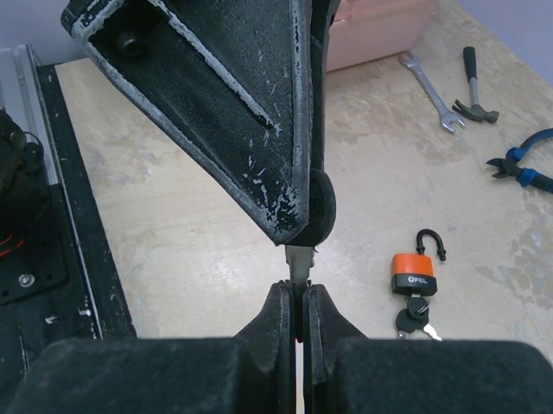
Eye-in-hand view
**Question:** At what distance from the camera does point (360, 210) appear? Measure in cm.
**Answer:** around 45.5 centimetres

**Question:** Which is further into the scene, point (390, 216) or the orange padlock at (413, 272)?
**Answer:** point (390, 216)

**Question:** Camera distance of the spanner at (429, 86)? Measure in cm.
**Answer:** around 56.4 centimetres

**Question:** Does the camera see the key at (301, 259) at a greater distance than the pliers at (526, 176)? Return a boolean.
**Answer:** false

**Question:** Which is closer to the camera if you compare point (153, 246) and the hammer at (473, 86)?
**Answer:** point (153, 246)

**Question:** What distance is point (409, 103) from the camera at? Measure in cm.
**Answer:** around 55.2 centimetres

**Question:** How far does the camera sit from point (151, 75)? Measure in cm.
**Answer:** around 11.3 centimetres

